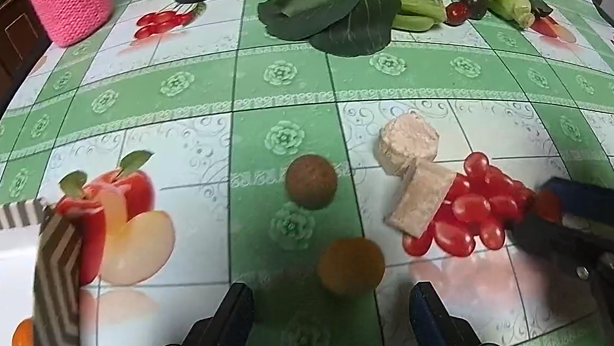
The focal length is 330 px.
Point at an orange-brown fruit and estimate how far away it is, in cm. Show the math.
Pixel: (350, 266)
Edge pixels: (317, 271), (385, 263)
Apparent span = √((385 - 317)² + (271 - 263)²) = 68 px
Real span ≈ 2.5 cm
Distance from the camera = focal length × real span / apparent span = 330 × 2.5 / 68 = 12.1 cm
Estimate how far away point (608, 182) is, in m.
0.160
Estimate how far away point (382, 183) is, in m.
0.151
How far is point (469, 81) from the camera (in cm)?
19.1
